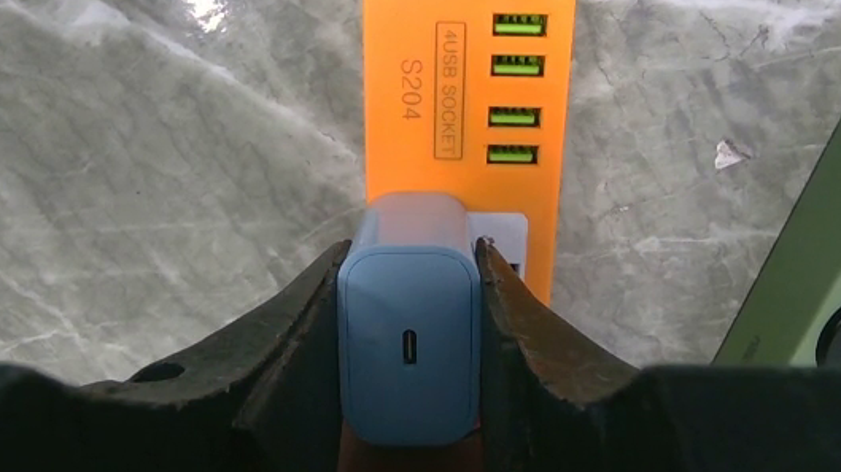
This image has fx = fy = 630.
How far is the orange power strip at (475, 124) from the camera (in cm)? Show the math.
True span ≈ 4.8 cm
Opposite edges: (366, 116), (564, 132)
Apparent span = sqrt((564 - 366)^2 + (132 - 116)^2) = 199 px
Distance = focal length * true span / apparent span = 630 * 4.8 / 199 = 15.2 cm
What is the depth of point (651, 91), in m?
0.18
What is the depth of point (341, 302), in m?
0.12
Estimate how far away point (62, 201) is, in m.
0.19
